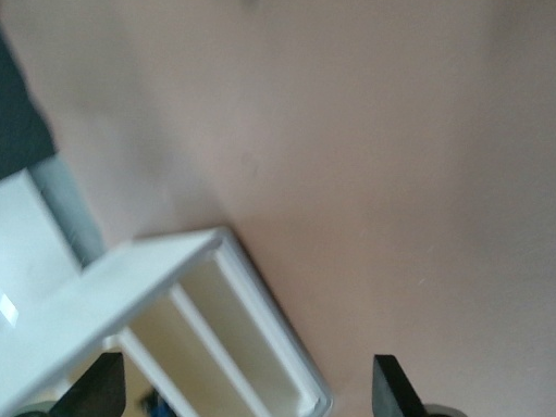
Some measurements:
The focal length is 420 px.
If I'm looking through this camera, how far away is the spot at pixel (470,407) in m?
0.373

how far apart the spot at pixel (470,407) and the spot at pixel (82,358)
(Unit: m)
0.354

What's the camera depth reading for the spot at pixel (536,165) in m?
0.228

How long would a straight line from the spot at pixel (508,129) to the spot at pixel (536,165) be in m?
0.025

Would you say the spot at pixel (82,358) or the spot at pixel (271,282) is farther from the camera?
spot at pixel (271,282)

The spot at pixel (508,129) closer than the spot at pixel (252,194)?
yes

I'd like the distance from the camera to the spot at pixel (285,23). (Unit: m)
0.286

